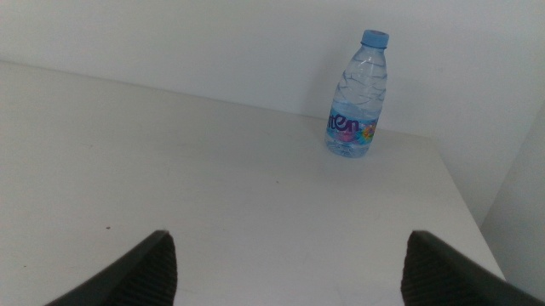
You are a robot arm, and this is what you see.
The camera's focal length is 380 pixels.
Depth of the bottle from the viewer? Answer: 19.7 in.
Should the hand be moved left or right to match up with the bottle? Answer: Right.
